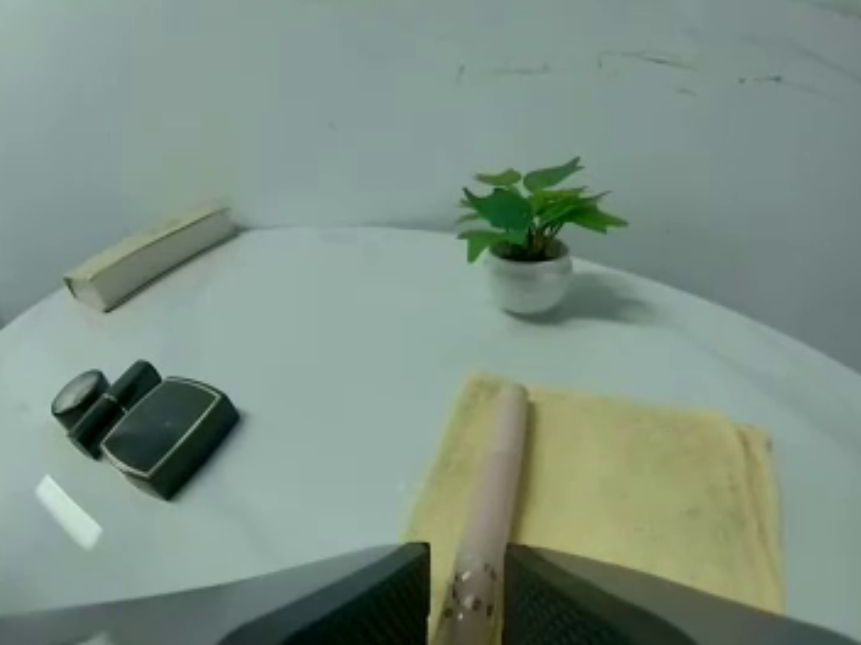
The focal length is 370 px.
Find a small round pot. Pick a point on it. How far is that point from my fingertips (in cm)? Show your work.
Where the fingertips would meet: at (453, 546), depth: about 10.7 cm
Small round pot: at (527, 289), depth: about 23.1 cm
Forward = object depth - fingertip depth = 23.1 - 10.7 = 12.4 cm
Right of the fingertips: about 3.9 cm
Down from the fingertips: about -10.6 cm
Straight-line distance = sqrt(forward^2 + right^2 + down^2) = sqrt(12.4^2 + 3.9^2 + (-10.6)^2) = 16.8 cm
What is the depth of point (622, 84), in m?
0.274
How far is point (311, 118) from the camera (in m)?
0.361
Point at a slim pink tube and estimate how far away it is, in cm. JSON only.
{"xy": [465, 631], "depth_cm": 10.2}
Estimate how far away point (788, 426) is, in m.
0.165
